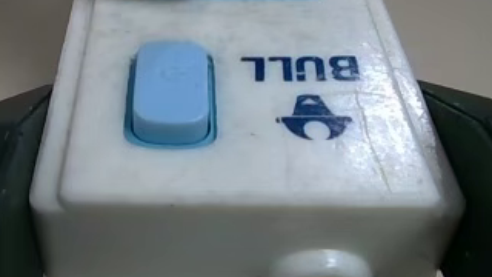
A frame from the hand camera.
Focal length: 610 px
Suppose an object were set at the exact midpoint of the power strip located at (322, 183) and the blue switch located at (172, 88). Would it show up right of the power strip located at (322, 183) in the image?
no

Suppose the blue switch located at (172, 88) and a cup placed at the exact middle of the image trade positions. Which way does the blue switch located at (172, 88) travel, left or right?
right

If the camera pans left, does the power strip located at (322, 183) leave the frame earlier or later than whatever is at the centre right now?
earlier

